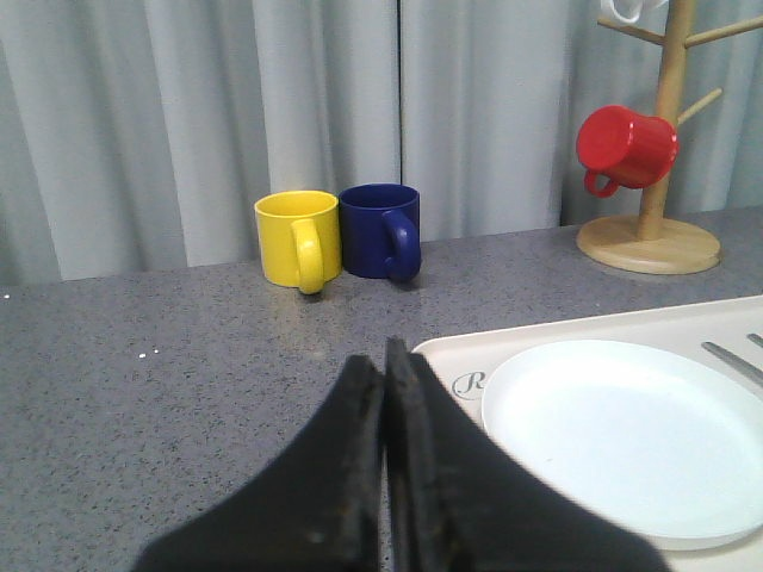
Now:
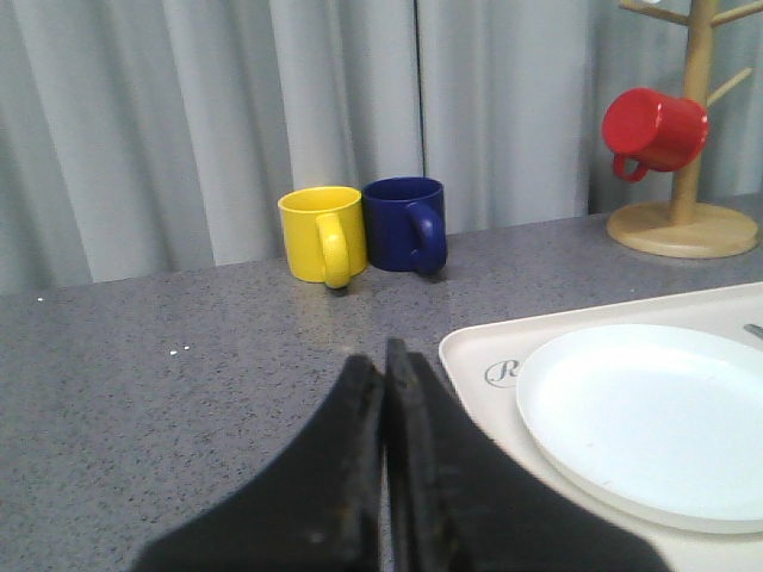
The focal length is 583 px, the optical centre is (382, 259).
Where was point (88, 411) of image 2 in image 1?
[54, 415]
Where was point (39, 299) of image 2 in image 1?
[6, 296]
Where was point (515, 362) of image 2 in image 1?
[482, 374]
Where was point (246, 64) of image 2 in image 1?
[225, 66]
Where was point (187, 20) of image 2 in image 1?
[166, 20]
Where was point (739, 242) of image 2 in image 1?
[702, 259]
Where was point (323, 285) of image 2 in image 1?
[297, 290]
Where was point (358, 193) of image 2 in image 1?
[335, 199]
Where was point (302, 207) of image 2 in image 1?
[278, 212]
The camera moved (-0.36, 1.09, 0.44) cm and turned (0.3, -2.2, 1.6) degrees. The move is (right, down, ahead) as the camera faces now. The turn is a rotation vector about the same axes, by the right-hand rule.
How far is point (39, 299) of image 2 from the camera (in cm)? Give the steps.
Match in image 1: (6, 296)
Lens distortion: small
Corrected for the turn = (6, 296) rotated by (-0.3, 2.2, -1.6) degrees = (38, 308)
Parallax in y = 308 − 299 = 9 px, too small to triangulate
Estimated depth ≈ 64.5 cm
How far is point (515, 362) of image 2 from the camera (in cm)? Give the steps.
Match in image 1: (482, 374)
Lens distortion: small
Corrected for the turn = (482, 374) rotated by (-0.3, 2.2, -1.6) degrees = (509, 375)
Parallax in y = 375 − 362 = 13 px
Pixels from centre = 375 − 259 = 116 px
Depth = (focal length × move down − pixels from centre × move ahead) ÷ parallax = (583 × 1.09 − 116 × 0.44) ÷ 13 = (635.47 − 51.04) ÷ 13 = 584.43 ÷ 13 = 45.0 cm
